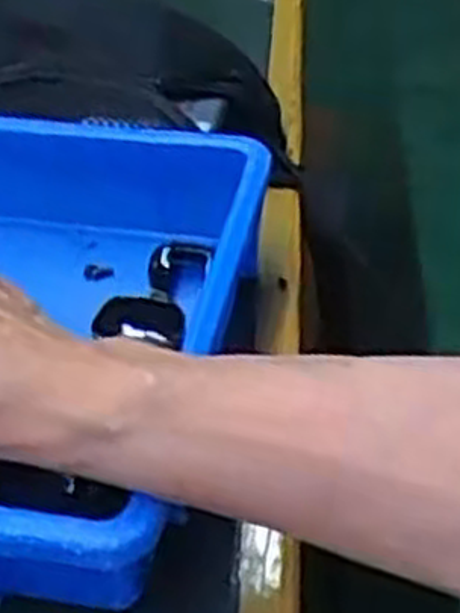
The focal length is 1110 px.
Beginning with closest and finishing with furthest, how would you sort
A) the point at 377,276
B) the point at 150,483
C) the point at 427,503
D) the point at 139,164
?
the point at 427,503 < the point at 150,483 < the point at 139,164 < the point at 377,276

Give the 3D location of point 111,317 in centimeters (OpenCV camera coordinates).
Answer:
(-5.6, 0.5, 52.7)

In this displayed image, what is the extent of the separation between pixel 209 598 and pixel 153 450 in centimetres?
7.9

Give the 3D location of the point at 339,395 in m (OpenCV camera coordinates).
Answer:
(0.036, 0.029, 0.369)

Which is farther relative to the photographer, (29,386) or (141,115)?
(141,115)

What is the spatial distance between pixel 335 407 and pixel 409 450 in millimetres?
29

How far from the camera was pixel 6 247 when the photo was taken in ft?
1.958

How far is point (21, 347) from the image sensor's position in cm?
39.8

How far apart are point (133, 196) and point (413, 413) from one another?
0.855ft

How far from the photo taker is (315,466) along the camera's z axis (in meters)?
0.360

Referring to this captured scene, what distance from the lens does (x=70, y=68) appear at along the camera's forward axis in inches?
23.68

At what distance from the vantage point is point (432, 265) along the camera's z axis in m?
1.558

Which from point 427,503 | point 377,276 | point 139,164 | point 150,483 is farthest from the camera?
point 377,276

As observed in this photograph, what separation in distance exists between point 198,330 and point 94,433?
164mm

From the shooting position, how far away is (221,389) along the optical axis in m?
0.377

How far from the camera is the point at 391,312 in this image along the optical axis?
1510 millimetres

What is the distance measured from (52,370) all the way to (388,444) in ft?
0.389

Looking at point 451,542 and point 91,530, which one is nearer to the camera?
point 451,542

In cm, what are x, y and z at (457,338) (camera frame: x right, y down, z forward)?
(31.7, 4.3, 156.6)

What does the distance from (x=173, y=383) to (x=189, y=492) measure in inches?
1.45

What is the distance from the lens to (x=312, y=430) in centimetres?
36.3

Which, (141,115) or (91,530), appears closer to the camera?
(91,530)

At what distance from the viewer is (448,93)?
5.694 feet
